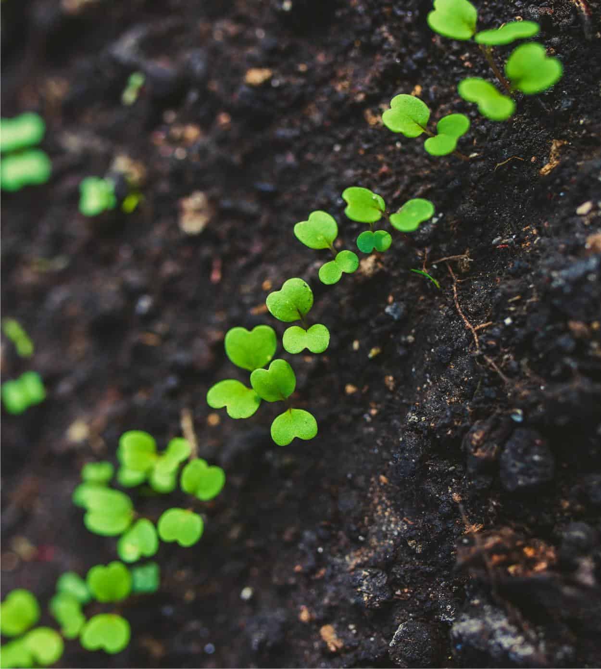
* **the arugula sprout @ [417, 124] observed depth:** 22 cm
